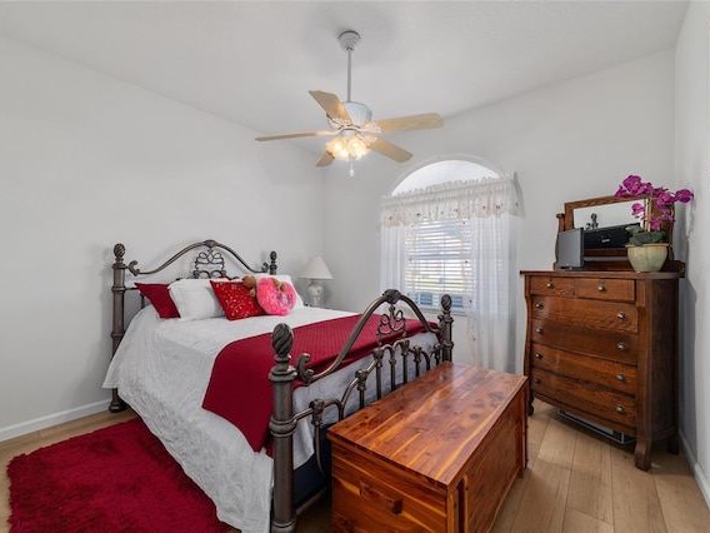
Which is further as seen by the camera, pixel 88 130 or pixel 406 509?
pixel 88 130

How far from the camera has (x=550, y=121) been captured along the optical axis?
2967 millimetres

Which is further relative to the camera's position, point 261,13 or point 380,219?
point 380,219

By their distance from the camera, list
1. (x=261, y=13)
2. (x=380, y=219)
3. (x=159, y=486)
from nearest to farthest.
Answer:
(x=159, y=486), (x=261, y=13), (x=380, y=219)

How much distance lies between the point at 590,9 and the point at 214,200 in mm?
3210

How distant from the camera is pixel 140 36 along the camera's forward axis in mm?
2272

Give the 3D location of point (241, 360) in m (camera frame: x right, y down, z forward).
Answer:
(-0.54, 0.45, 1.62)

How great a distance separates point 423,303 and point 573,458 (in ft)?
6.21

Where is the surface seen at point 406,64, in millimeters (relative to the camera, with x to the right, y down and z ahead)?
(382, -1509, 2574)

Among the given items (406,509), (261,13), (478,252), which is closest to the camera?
(406,509)

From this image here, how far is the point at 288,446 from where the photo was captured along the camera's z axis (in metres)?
1.31

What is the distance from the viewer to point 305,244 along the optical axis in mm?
4346

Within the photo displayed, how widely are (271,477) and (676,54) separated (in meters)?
3.55

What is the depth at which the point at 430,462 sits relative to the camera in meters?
1.18

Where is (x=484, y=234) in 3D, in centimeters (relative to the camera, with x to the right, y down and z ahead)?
(121, -30, 325)

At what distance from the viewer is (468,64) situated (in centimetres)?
261

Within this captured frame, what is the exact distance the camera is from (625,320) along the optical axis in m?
2.05

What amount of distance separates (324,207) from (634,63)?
10.7ft

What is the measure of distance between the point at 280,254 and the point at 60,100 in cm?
230

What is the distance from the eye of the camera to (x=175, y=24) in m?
2.16

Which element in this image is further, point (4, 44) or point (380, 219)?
point (380, 219)

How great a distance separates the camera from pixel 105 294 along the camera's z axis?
2.65 m

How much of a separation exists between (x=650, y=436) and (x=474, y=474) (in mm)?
1379
